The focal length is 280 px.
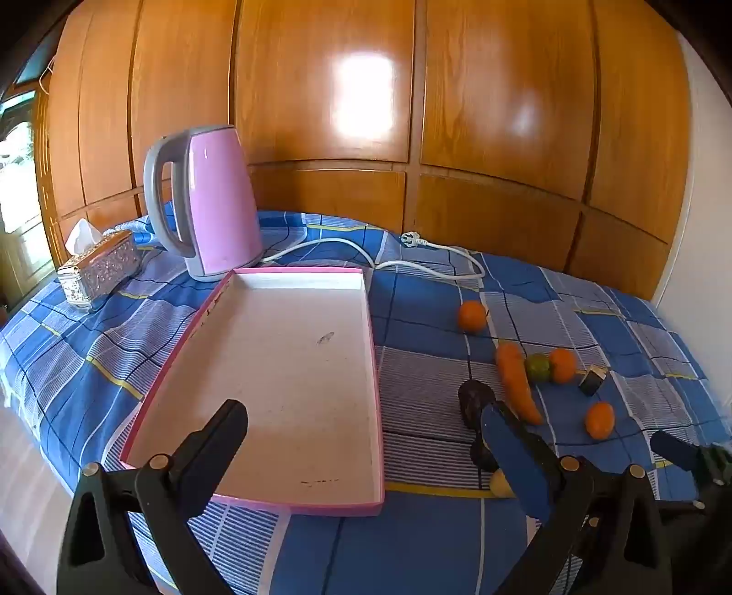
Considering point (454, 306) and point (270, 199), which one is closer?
point (454, 306)

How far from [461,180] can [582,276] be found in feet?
1.227

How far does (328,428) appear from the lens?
0.673ft

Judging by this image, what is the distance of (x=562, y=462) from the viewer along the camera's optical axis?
0.061 m

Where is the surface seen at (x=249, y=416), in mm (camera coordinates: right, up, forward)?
(-93, -79, 207)

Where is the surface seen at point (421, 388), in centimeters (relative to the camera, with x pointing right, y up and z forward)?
(5.3, -6.4, 25.0)

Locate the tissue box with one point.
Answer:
(101, 270)

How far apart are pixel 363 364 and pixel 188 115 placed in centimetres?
67.9

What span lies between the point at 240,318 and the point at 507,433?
1.006 feet

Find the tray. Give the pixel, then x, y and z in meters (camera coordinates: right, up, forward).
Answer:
(293,504), at (-0.039, -0.103, 0.128)

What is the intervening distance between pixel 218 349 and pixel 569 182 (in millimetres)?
670

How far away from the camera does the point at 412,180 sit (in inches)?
19.23

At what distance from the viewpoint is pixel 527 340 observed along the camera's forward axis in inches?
12.49

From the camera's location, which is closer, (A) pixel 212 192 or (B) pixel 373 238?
(A) pixel 212 192

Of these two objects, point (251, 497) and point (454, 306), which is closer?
point (251, 497)

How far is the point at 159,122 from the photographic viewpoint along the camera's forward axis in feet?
1.416

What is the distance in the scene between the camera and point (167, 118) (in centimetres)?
42.7

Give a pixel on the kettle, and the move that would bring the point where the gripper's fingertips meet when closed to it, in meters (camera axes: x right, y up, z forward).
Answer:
[215, 197], offset (-0.211, 0.208, 0.204)

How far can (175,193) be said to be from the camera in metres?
0.307

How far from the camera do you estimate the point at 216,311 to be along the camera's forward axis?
0.306 m
